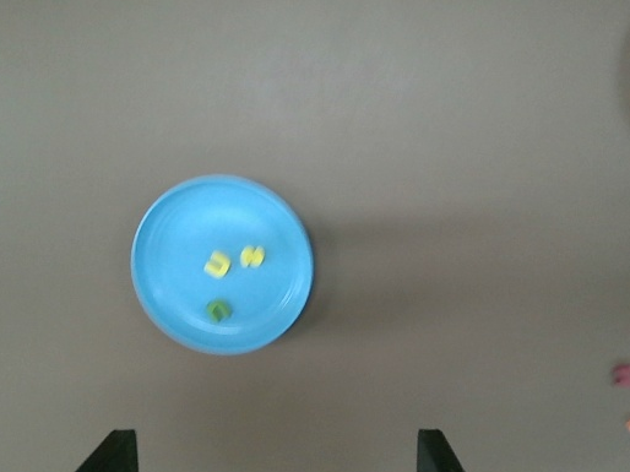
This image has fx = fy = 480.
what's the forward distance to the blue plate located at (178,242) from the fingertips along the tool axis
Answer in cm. about 37.5cm
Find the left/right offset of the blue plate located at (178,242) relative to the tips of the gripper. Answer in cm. left 13.7cm
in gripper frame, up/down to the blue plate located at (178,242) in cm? up 5.0cm
